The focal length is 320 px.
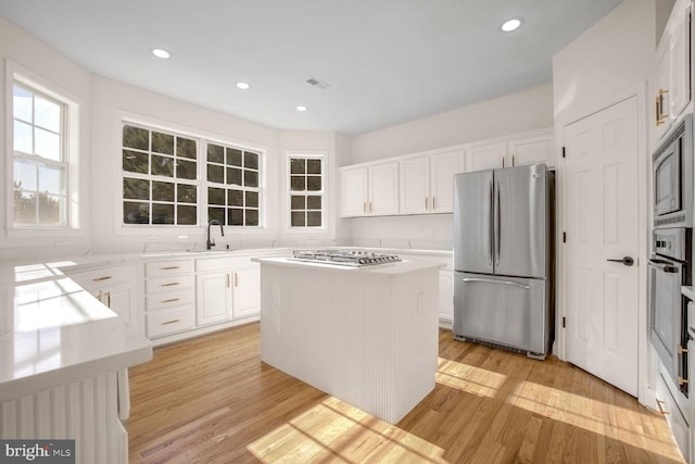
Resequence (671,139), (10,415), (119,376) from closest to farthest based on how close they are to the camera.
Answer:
(10,415) < (119,376) < (671,139)

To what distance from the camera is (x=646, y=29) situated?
2.13m

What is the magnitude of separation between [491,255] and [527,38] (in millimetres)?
1903

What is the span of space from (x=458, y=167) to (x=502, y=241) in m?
1.17

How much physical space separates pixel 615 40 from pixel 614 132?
2.21ft

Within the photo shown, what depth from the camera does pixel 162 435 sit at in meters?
1.83

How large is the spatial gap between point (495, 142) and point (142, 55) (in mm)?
3589

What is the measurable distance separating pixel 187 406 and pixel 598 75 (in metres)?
3.85

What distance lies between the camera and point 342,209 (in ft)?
16.9

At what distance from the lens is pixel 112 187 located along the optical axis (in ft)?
11.3

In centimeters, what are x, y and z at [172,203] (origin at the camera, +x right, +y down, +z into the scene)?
(-219, -35, 399)

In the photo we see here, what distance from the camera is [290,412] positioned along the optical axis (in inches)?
80.2

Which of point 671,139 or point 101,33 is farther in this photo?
point 101,33

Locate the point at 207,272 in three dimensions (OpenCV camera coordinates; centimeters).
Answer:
(-157, 45, 361)

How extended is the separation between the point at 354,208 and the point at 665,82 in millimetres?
3629

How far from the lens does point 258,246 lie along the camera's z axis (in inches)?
190

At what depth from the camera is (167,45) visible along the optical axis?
2.71 metres

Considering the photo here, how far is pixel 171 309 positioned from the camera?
331 centimetres

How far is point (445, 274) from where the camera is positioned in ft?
12.0

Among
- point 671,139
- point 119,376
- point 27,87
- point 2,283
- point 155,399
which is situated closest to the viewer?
point 119,376

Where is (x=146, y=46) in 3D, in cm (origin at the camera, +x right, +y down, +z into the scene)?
(-172, -158, 273)

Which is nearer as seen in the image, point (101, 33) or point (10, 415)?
point (10, 415)
